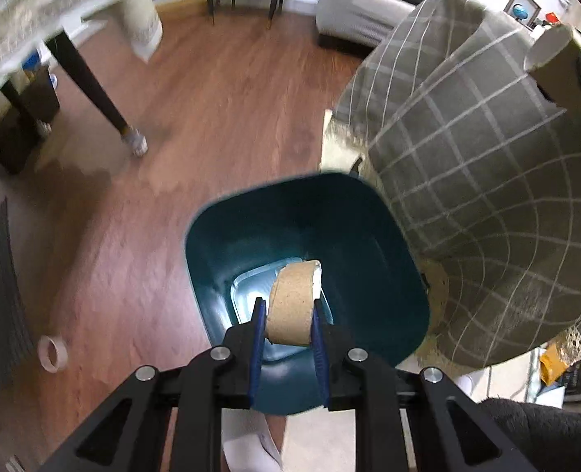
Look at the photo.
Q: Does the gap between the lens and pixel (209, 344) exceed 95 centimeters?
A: No.
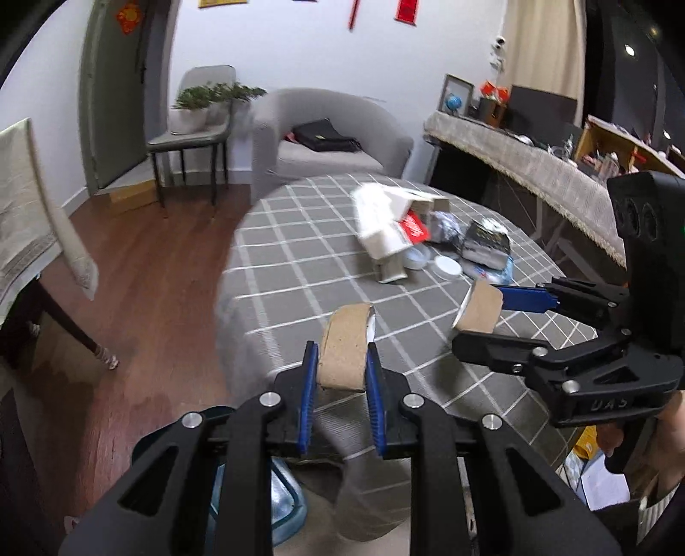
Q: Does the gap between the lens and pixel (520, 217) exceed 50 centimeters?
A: Yes.
